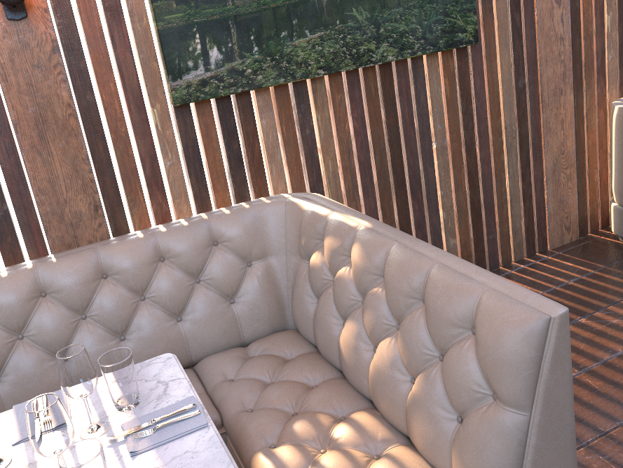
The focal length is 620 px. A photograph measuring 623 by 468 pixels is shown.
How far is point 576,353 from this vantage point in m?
2.82

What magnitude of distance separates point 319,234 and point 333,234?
16 centimetres

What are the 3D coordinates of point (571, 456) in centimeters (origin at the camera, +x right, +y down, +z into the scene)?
(69, 59, 167)

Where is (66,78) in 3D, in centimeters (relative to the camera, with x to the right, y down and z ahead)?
(-100, -63, 251)

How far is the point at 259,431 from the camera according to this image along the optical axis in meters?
2.18

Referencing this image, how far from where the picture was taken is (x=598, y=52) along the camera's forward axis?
366 cm

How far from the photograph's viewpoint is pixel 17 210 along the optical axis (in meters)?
2.58

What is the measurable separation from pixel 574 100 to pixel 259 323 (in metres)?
2.35

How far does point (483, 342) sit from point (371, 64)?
1768mm

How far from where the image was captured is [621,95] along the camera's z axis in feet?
12.6

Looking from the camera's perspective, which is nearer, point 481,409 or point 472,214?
point 481,409

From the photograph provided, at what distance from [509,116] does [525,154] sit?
0.26m

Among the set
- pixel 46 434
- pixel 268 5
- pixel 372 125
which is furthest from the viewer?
pixel 372 125

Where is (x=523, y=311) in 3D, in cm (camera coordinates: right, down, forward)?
(53, 19, 156)

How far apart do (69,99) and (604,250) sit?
309cm

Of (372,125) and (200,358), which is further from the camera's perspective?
(372,125)

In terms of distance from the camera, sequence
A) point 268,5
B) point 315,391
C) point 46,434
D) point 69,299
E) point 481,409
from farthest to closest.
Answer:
point 268,5
point 69,299
point 315,391
point 481,409
point 46,434

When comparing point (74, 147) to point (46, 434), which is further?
point (74, 147)

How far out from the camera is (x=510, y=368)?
1.55 metres

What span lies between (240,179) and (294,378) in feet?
3.23

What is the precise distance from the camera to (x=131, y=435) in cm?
163

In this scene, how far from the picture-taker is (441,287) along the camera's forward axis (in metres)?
1.82

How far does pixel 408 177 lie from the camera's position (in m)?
3.33
